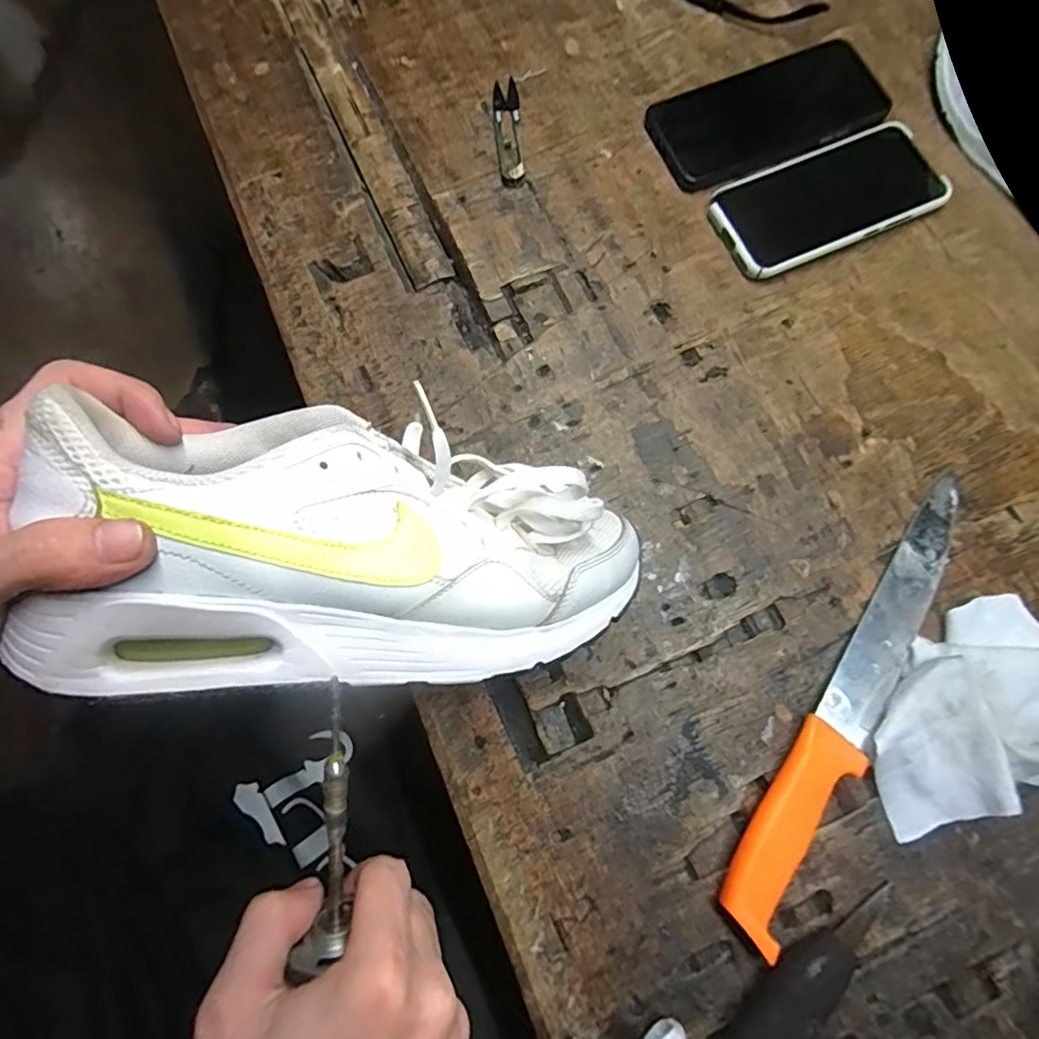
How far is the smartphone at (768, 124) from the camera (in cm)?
41.8
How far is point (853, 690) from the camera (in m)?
0.307
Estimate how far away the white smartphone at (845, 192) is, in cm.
40.3
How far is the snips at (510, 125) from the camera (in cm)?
42.7
